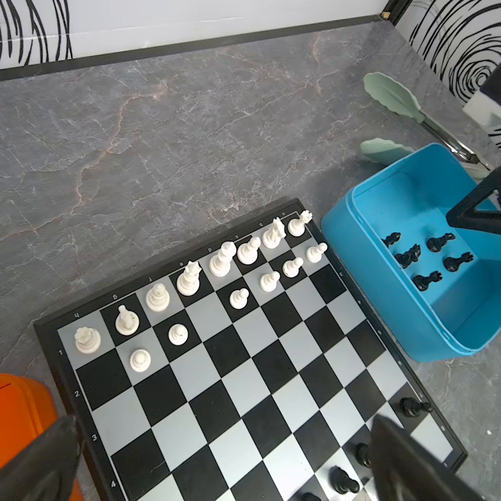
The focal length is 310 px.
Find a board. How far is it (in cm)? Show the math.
Pixel: (223, 432)
Endpoints: (92, 473), (386, 330)
Size in pixels = sqrt((386 - 92)**2 + (473 - 330)**2) = 327 px
Physical size ~ 27.9 cm
Depth = focal length * physical size / size in pixels = 310 * 27.9 / 327 = 26.4 cm
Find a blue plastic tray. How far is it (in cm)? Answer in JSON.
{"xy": [464, 320], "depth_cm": 35.8}
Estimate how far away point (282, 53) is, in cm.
47.3
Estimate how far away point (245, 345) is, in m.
0.272
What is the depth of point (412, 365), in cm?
32.3
